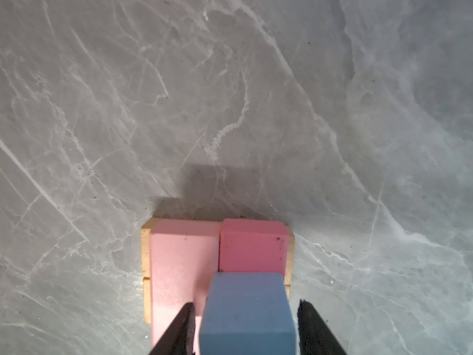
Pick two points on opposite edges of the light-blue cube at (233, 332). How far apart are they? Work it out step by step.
Physical size ≈ 2.9 cm
Edge pixels: (199, 332), (295, 332)
Apparent size = 295 − 199 = 96 px
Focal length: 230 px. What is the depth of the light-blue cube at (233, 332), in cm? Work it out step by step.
Distance = focal length × physical size / apparent size = 230 × 2.9 / 96 = 6.9 cm
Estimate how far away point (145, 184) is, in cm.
11.9
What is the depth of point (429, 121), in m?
0.114
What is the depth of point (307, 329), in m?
0.079
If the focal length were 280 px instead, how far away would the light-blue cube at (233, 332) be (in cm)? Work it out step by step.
Distance = focal length × physical size / apparent size = 280 × 2.9 / 96 = 8.5 cm
